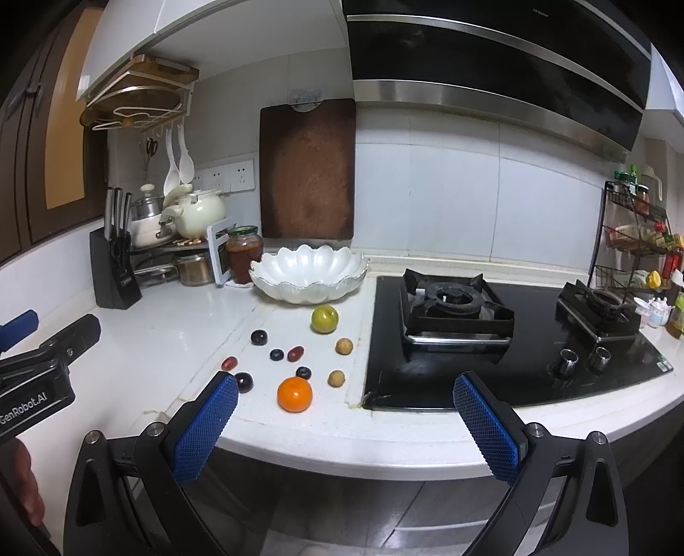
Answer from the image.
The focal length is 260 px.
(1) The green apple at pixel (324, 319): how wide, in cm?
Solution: Looks like 4.8 cm.
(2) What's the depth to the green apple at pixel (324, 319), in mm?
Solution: It's 449 mm away.
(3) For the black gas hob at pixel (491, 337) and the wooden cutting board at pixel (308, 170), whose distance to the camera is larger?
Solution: The wooden cutting board is deeper.
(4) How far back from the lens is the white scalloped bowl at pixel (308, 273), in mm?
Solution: The camera is 709 mm from the white scalloped bowl at pixel (308, 273).
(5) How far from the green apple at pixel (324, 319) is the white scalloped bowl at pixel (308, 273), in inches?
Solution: ~11.2 in
